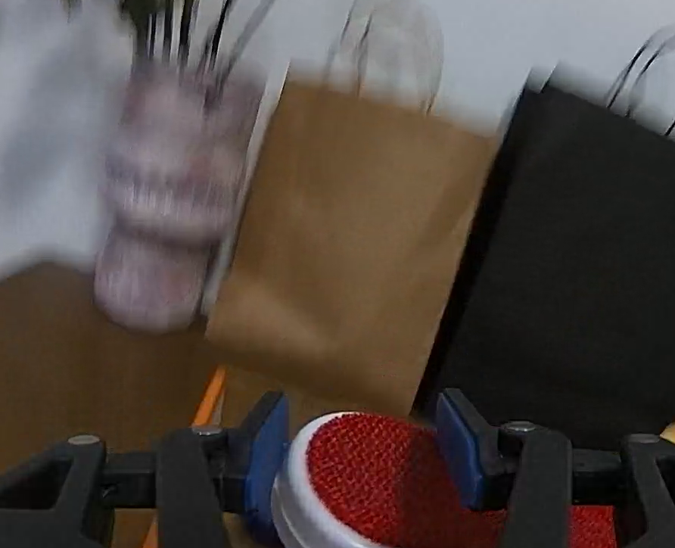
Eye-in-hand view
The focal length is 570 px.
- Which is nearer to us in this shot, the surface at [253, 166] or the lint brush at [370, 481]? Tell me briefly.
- The lint brush at [370, 481] is the nearer one.
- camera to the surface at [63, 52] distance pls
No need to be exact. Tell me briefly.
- Maybe 54 cm.
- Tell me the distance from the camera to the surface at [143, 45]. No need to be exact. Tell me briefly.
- Somewhere near 43 cm.
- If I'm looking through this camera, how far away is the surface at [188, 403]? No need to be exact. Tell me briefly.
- About 41 cm from the camera.
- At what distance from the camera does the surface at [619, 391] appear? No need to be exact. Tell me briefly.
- Close to 46 cm.
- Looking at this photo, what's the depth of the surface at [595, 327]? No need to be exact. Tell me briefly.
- Depth: 45 cm.
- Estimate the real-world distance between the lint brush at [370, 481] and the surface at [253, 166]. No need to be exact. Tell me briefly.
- It comes to 44 cm.
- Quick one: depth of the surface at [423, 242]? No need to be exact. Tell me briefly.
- I'd say 49 cm.
